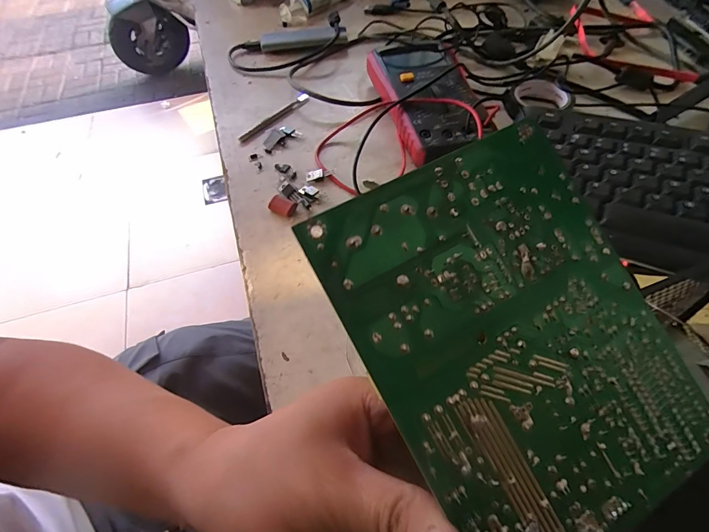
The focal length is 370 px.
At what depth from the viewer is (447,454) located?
119 millimetres

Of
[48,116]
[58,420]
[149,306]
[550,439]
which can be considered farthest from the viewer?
[48,116]

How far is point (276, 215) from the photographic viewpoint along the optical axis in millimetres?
300

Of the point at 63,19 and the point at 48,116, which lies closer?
the point at 48,116

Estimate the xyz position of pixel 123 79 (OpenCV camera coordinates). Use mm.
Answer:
(-1022, -825, 1644)

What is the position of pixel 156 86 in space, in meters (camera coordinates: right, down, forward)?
(-0.881, -0.801, 1.659)

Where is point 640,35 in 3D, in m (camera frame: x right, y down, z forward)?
(0.360, -0.290, 0.467)

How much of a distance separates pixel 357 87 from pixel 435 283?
13.34 inches

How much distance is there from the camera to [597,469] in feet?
0.42

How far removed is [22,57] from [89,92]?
0.27 meters

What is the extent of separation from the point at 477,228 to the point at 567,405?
2.73 inches

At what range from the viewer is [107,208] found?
1.45m

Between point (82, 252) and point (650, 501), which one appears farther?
point (82, 252)

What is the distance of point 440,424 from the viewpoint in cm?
12.0

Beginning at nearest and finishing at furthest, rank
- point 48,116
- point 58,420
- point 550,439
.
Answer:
point 550,439
point 58,420
point 48,116

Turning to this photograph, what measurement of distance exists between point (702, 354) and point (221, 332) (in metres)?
0.51

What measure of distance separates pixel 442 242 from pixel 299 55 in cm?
38.1

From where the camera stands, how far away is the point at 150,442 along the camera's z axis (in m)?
0.18

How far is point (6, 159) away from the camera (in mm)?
1340

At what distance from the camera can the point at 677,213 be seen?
0.815 ft

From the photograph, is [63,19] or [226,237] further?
[63,19]

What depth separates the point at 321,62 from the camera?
0.43 meters

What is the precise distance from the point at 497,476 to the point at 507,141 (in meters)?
0.12
